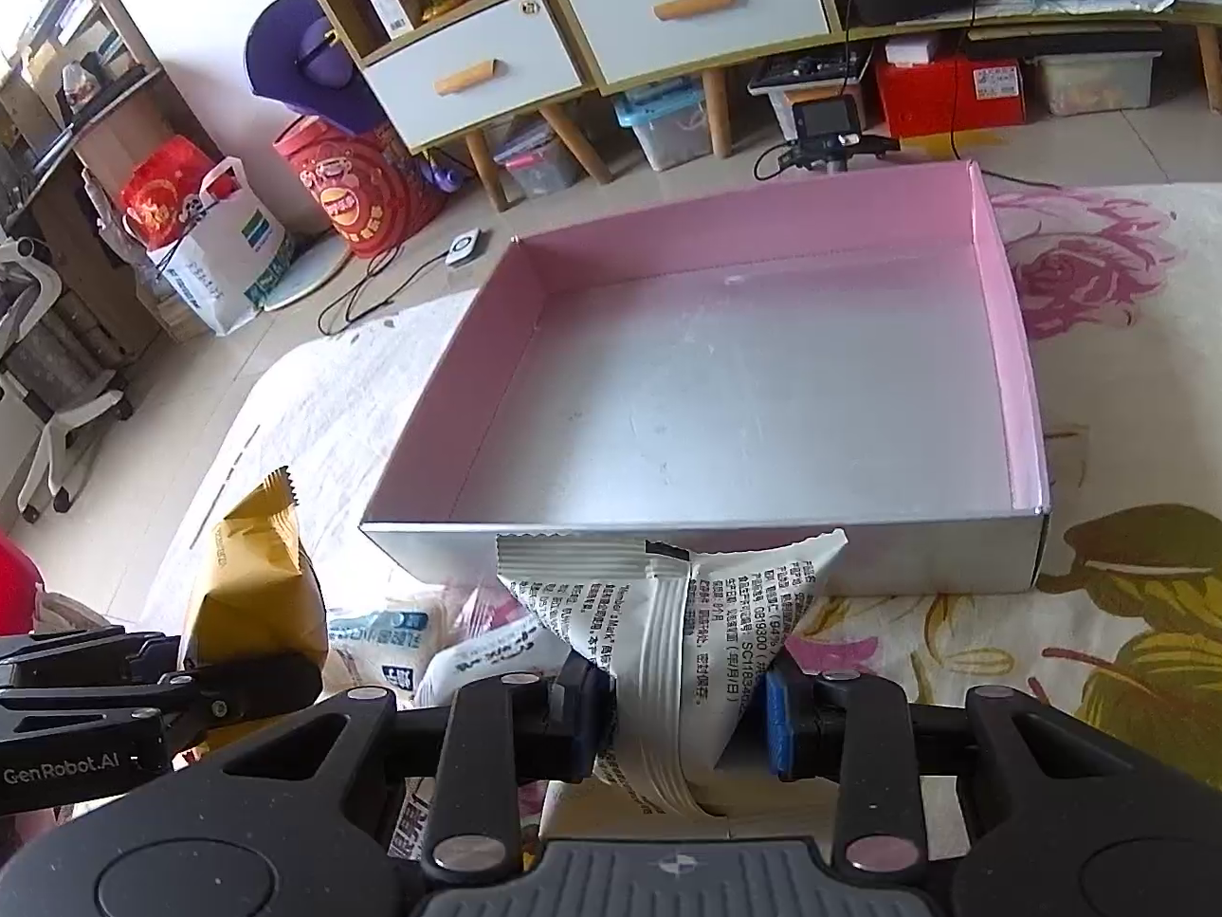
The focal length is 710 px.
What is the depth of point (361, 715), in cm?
8.1
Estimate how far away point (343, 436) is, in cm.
40.1
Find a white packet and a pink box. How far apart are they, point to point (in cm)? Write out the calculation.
White packet: at (685, 632), depth ≈ 11.6 cm
Pink box: at (780, 362), depth ≈ 30.3 cm
Difference across the image ≈ 8.7 cm
Depth difference = 30.3 - 11.6 = 18.7 cm
Total distance = √(difference across the image² + depth difference²) = √(8.7² + 18.7²) = 20.6 cm
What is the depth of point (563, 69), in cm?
96.7
